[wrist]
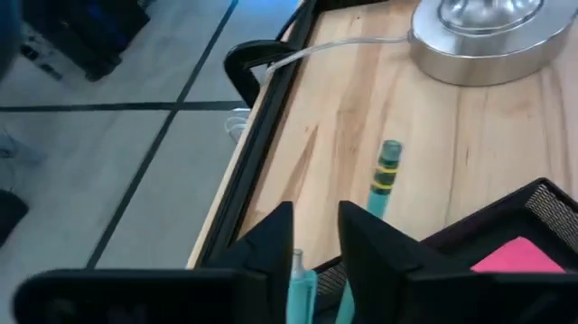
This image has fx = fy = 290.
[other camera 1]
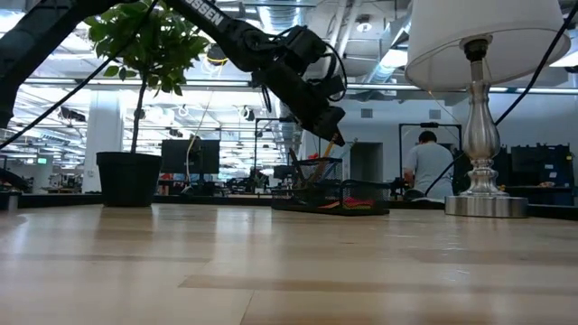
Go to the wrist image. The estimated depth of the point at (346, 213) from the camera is 0.09 meters.
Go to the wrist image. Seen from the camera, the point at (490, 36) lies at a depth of 0.23 meters.
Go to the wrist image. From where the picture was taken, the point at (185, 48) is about 2.17 meters away.
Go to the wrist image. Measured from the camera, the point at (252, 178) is 0.29 meters away.
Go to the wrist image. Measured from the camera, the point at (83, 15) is 2.19 meters away.
